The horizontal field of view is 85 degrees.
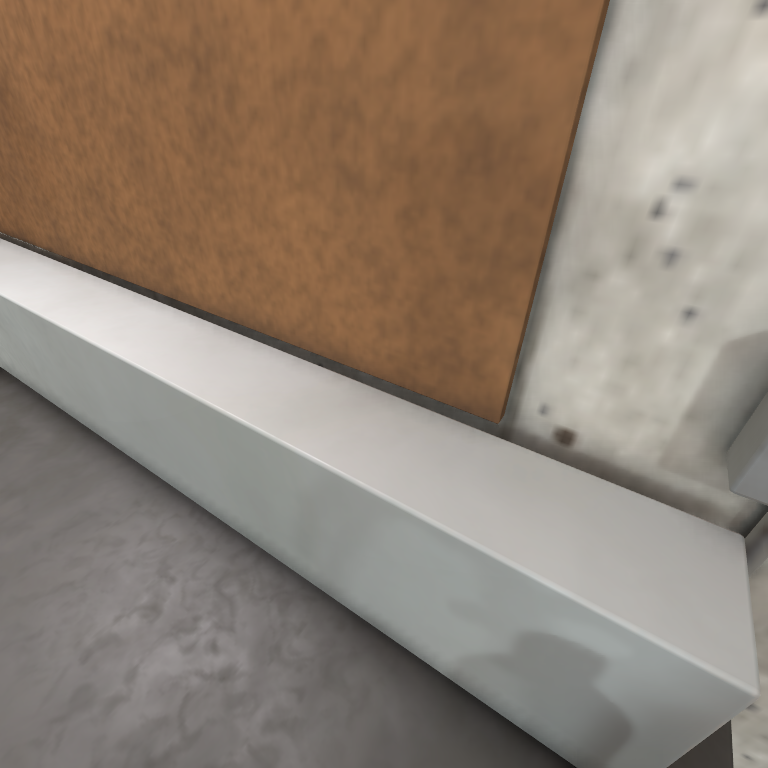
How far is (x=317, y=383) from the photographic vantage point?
0.46 m

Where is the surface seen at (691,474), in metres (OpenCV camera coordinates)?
(0.258, 0.076, 0.349)

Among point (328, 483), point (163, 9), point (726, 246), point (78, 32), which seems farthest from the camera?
point (78, 32)

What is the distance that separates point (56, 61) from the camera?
1.711 ft

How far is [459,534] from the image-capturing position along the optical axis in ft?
0.99

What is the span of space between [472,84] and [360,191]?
0.12 m

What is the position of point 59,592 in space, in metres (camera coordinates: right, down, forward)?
(-0.363, 0.233, 0.466)

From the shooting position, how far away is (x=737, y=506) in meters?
0.34

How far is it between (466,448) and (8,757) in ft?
1.53

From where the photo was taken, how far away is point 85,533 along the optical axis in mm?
529

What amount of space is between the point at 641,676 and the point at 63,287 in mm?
839

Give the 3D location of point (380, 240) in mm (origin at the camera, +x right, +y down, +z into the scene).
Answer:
(-3, -133, 386)

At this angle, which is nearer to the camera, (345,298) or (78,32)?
(345,298)

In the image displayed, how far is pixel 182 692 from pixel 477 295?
0.46 metres

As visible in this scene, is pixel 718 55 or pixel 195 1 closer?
pixel 718 55

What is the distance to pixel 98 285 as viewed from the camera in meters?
0.66

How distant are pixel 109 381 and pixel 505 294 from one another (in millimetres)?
500

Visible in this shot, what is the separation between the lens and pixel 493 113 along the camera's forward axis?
290 mm

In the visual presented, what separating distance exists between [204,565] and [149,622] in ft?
0.25

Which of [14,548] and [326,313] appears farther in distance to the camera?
[14,548]

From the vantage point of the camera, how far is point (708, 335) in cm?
29.8

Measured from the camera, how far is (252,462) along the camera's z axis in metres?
0.42

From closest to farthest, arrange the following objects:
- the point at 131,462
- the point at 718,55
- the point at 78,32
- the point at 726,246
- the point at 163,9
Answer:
the point at 718,55, the point at 726,246, the point at 163,9, the point at 78,32, the point at 131,462
